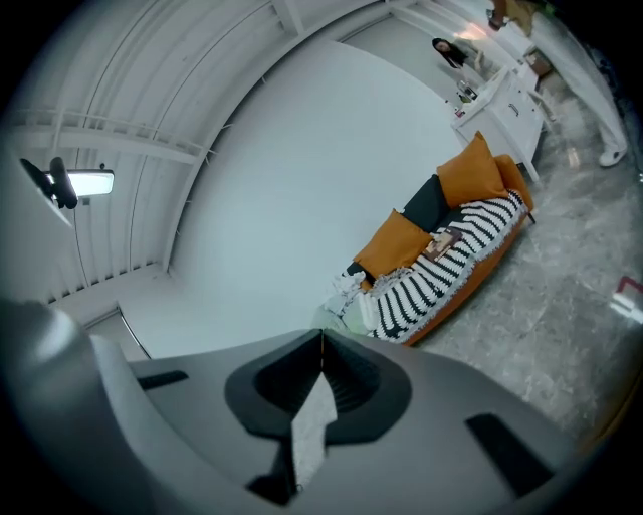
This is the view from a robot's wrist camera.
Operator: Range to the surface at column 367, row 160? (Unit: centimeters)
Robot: It's about 103.0cm away.
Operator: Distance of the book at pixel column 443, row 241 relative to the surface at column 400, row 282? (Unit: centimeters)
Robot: That's roughly 33.5cm.
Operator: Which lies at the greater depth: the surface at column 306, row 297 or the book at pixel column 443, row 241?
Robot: The farther one is the surface at column 306, row 297.
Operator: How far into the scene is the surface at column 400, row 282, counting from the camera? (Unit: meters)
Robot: That's 0.836m.
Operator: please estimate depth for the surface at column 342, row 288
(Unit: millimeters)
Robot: It's roughly 1103mm from the lens.
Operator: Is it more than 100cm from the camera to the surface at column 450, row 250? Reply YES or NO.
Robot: NO.
